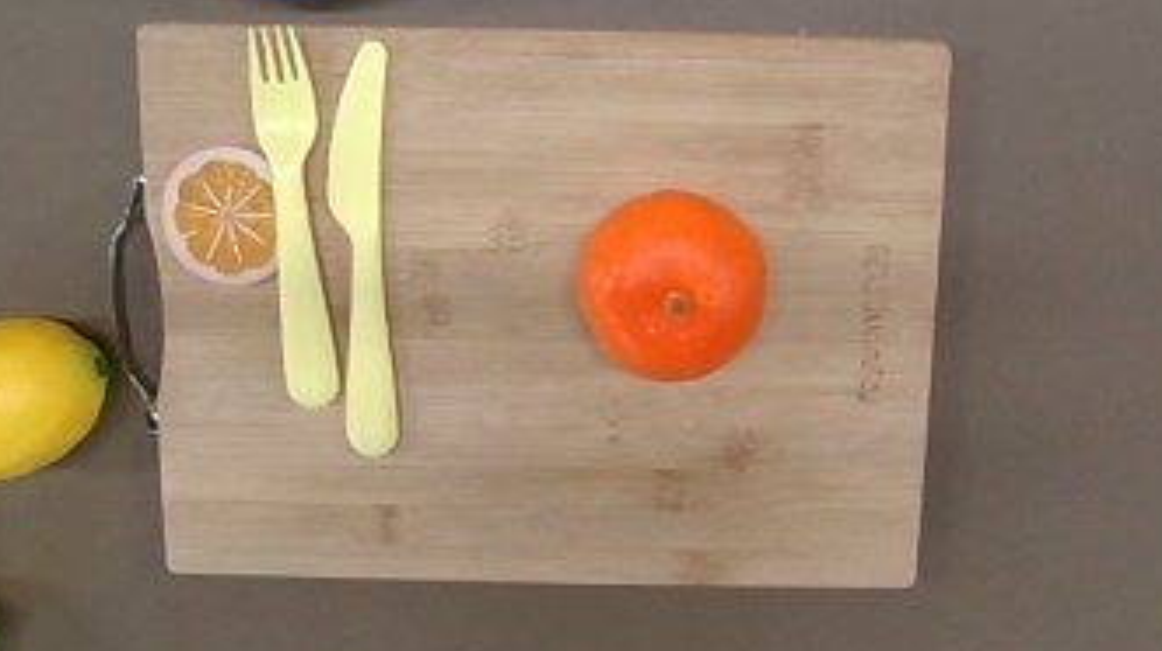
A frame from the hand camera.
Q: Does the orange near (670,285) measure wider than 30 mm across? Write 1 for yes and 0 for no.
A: 1
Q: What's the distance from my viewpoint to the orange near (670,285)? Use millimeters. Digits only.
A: 511
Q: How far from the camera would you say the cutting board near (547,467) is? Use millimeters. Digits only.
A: 585
